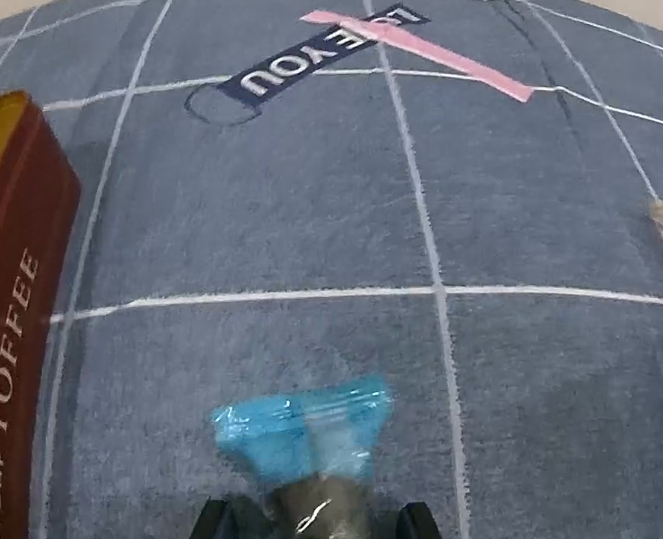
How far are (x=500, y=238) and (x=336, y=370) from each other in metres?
0.08

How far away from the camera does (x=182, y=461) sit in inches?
4.76

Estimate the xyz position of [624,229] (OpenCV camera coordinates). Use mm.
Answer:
(124, -24, 177)

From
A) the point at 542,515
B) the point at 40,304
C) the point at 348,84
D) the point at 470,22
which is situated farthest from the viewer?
the point at 470,22

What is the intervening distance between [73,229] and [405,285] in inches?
4.98

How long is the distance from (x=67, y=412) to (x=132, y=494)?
0.04 meters

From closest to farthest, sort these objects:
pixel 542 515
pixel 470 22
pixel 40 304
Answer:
pixel 542 515, pixel 40 304, pixel 470 22

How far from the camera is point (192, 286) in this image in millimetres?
152

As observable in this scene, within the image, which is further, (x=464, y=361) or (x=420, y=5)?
(x=420, y=5)

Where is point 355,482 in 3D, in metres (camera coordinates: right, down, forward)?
(0.006, 0.052, 0.108)

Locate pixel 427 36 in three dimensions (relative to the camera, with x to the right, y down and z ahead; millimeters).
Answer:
(54, -137, 247)

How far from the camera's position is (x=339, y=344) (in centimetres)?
14.2

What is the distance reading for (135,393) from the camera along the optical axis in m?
0.13

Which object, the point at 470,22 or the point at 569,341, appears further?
the point at 470,22

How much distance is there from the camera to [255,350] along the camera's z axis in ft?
0.46

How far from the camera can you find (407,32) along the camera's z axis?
24.8 cm

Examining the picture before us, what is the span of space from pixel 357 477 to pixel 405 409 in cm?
2.9

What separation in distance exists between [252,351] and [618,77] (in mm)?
284

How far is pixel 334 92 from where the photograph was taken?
0.691ft

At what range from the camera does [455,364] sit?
0.14 meters

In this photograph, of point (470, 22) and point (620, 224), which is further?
point (470, 22)

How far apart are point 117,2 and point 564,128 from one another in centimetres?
29.7

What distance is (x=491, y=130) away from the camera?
0.20 metres
